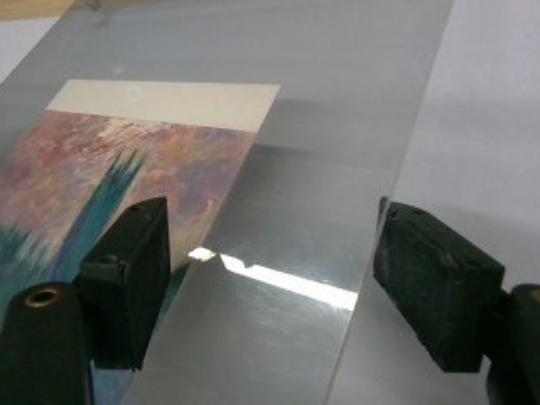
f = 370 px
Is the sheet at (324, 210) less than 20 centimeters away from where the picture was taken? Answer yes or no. Yes.
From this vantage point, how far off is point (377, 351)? 11.6 centimeters.
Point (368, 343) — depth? 11.5 centimeters.
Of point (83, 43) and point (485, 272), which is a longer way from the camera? Point (83, 43).
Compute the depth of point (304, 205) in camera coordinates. 12.9 centimeters.
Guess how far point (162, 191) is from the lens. 12.4 centimeters.
